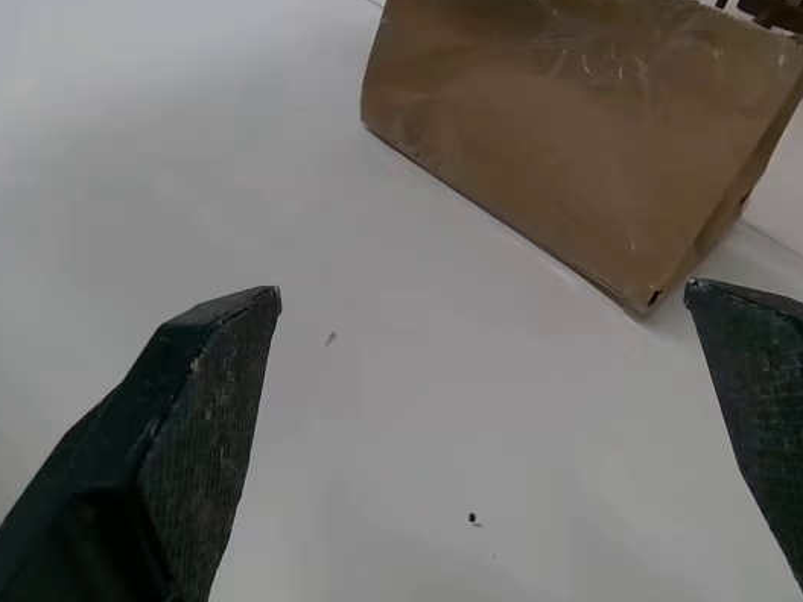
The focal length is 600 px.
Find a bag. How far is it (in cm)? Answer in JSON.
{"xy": [609, 113], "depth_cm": 26.4}
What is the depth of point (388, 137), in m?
0.35
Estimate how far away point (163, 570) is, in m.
0.06
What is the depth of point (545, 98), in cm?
28.0
